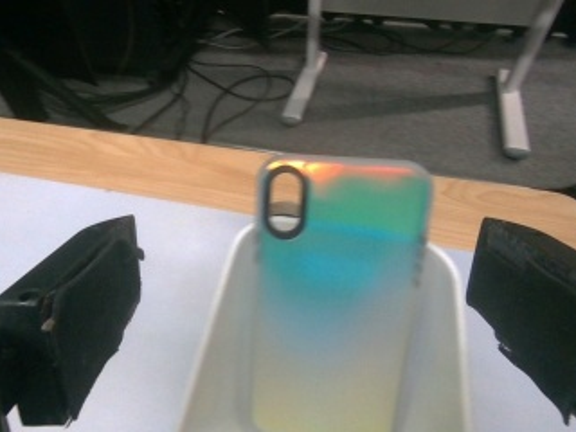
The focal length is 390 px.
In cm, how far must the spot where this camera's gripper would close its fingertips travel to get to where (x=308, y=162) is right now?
6.0

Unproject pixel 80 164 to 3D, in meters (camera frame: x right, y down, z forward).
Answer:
(-0.210, -0.052, 0.381)

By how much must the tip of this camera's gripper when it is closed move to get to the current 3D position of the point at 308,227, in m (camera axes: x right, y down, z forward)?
(0.007, -0.001, 0.059)

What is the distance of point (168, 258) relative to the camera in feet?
0.93

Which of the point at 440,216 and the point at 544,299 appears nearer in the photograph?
the point at 544,299

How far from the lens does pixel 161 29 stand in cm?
149.6

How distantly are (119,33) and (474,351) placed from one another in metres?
1.50

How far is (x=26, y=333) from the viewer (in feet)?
0.19

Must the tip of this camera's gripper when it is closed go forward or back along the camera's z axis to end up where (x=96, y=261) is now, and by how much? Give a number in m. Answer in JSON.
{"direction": "back", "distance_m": 0.041}

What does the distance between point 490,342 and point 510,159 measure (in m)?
1.24

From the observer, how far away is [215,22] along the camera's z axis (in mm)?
1950

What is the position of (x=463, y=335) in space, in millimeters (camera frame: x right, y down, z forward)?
(66, 45, 151)

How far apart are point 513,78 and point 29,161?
1553 millimetres

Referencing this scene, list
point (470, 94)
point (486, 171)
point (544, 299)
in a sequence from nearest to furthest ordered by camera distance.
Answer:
point (544, 299) < point (486, 171) < point (470, 94)

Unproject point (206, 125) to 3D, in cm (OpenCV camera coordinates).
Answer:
(-30.8, -34.0, 144.3)

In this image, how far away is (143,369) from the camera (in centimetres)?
23.2

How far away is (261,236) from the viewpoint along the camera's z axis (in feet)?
0.58

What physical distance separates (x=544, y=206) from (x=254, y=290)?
28.9 cm

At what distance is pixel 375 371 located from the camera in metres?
0.18

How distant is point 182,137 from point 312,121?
1.566ft

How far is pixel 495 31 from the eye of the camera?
1.81 m

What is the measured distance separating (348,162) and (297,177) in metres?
0.02

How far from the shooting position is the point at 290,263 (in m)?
0.18

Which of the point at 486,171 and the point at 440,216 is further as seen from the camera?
the point at 486,171

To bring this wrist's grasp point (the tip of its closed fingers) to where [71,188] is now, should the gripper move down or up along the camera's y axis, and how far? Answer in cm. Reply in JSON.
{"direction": "up", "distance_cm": 3.1}

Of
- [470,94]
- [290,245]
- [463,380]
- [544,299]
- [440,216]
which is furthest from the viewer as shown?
[470,94]

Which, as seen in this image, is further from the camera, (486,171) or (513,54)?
(513,54)
